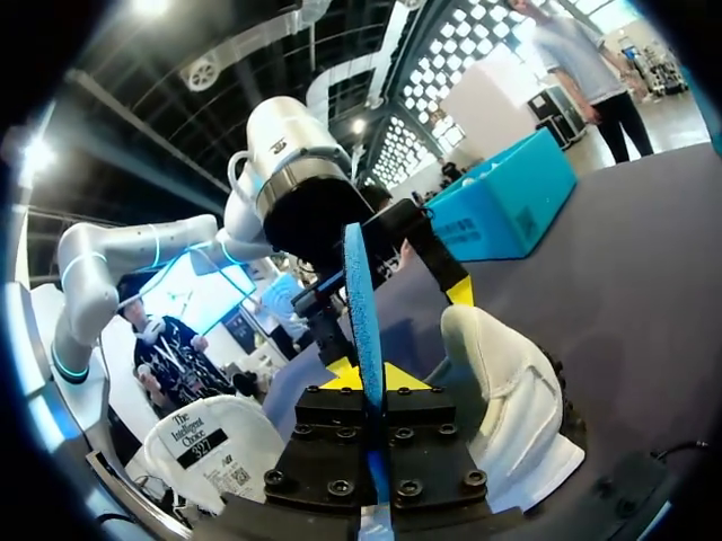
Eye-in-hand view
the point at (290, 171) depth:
0.5 ft
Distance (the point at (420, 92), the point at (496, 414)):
25.1 ft
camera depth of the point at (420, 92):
17.5 ft
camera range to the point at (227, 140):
14.0 ft
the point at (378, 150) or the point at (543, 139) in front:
the point at (543, 139)
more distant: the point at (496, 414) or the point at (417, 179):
the point at (417, 179)
